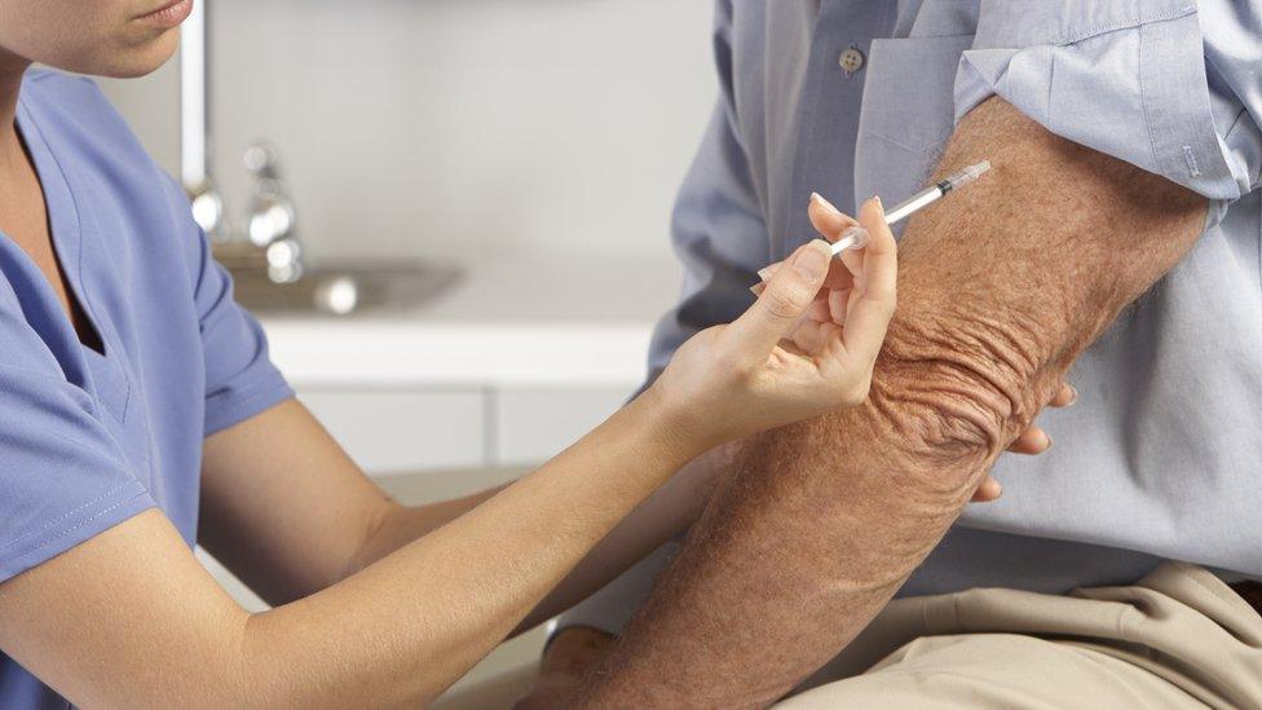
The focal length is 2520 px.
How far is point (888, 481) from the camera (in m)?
1.192
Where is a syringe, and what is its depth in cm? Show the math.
Location: (913, 204)
Edge pixels: (833, 250), (989, 162)
Size in the image = sqrt((989 - 833)**2 + (250 - 162)**2) = 179 px
True size ~ 8.3 cm
Depth = focal length * true size / size in the image = 2520 * 8.3 / 179 = 116.8 cm
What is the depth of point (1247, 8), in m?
1.193
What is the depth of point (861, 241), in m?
1.132
